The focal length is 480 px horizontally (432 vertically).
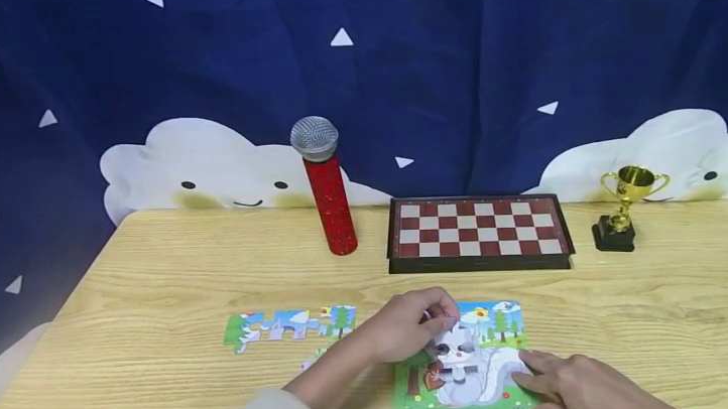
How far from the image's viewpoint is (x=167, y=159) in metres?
0.680

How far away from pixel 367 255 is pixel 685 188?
1.536ft

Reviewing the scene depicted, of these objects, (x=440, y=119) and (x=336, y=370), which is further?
(x=440, y=119)

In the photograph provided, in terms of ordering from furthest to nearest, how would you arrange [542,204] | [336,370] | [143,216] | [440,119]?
[143,216], [542,204], [440,119], [336,370]

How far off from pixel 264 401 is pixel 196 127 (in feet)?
1.252

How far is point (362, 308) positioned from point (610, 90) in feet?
1.364

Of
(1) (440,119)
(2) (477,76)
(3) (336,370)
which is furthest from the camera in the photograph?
(1) (440,119)

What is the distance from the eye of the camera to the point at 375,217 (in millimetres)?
712

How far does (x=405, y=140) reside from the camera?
2.005ft

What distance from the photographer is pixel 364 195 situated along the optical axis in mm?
750

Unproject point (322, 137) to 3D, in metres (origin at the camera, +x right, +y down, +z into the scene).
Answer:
(-0.043, -0.080, 0.526)

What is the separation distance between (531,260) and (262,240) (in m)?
0.372

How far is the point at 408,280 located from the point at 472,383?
162mm

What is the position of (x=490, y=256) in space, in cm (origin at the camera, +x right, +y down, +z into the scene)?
(16.0, 7.3, 59.8)

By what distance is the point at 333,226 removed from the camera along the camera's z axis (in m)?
0.626

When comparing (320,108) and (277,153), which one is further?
(277,153)

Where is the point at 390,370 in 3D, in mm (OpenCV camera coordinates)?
(29, 199, 532)

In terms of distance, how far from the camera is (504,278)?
1.964 feet

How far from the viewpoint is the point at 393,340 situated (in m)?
0.437

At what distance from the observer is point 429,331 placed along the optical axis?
47.9 centimetres

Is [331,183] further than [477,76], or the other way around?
[331,183]

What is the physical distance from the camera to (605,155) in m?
0.594

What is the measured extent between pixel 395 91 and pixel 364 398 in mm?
370
